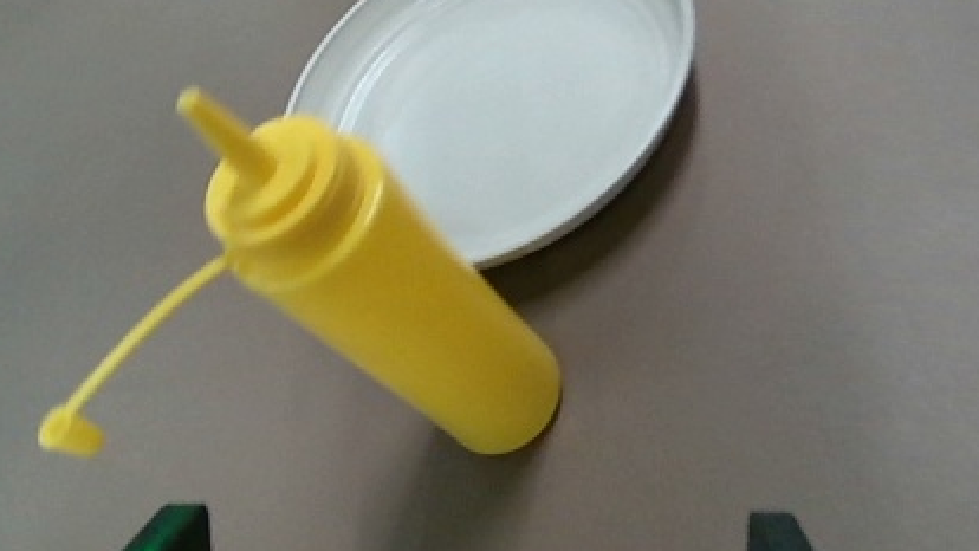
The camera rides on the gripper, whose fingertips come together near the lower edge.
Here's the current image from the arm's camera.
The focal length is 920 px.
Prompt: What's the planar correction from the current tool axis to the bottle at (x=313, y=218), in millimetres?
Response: left 44 millimetres and up 49 millimetres

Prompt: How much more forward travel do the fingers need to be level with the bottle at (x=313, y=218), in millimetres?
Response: ~57 millimetres

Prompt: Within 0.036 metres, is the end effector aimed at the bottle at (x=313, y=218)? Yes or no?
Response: no

